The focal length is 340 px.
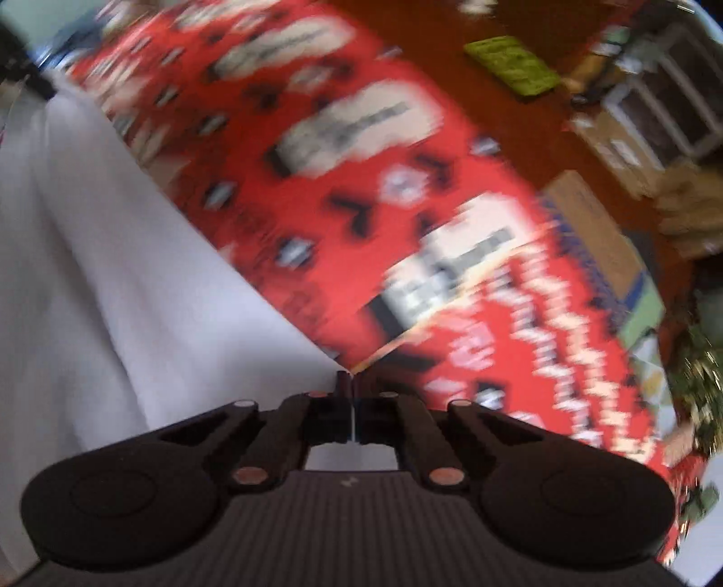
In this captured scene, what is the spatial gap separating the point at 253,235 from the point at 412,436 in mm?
166

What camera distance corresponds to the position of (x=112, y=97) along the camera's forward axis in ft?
0.702

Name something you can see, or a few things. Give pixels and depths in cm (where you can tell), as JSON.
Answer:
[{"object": "white garment", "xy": [91, 270]}, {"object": "red blanket", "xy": [339, 180], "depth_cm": 21.6}, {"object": "plant", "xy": [696, 375]}]

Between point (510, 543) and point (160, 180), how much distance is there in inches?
10.39

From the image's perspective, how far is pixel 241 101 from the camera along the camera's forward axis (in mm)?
223

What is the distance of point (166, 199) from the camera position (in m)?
0.199

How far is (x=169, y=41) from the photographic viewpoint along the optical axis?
0.234m

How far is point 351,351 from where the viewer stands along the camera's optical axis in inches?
7.66

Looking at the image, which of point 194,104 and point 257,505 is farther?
point 194,104

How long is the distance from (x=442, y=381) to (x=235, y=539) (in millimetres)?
173

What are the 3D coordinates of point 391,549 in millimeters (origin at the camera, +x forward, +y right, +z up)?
(39, 5, -37)

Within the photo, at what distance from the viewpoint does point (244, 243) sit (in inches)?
7.88

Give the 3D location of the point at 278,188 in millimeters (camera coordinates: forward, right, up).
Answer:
(210, -51, 74)

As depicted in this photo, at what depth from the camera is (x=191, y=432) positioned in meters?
0.074

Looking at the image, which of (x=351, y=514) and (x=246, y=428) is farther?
(x=246, y=428)

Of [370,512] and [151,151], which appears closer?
[370,512]

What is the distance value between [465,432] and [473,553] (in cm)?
4.2

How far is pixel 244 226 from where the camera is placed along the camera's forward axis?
0.202m
